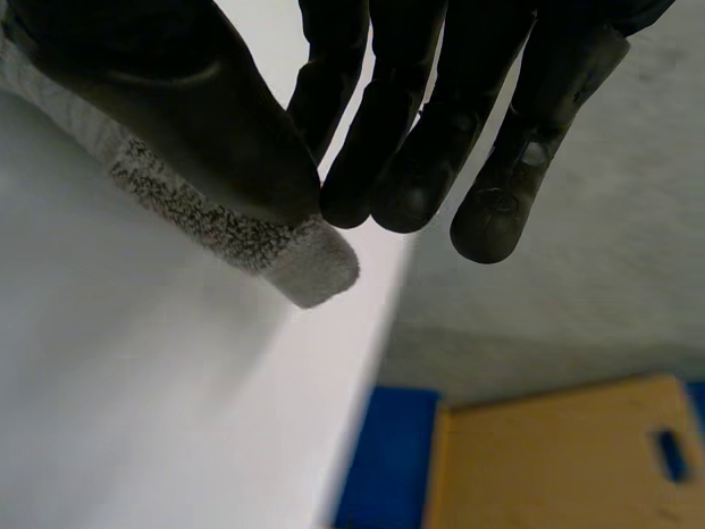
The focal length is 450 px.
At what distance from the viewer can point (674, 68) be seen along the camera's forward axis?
20.77 inches

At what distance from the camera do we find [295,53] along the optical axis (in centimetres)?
36.1

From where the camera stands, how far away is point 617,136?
60.2 centimetres

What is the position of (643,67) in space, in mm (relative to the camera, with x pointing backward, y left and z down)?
(-535, -347, -236)

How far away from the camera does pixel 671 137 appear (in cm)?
58.5

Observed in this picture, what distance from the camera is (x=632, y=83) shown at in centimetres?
54.9

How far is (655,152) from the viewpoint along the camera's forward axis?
60.5 cm

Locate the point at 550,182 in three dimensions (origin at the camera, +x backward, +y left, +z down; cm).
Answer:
(-67.9, -29.9, -12.5)

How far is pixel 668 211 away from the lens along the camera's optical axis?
666 mm

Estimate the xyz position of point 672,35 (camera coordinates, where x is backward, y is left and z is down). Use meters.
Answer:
(-0.509, -0.363, -0.260)

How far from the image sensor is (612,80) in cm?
55.2

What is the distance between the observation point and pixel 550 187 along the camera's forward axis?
68.9 cm
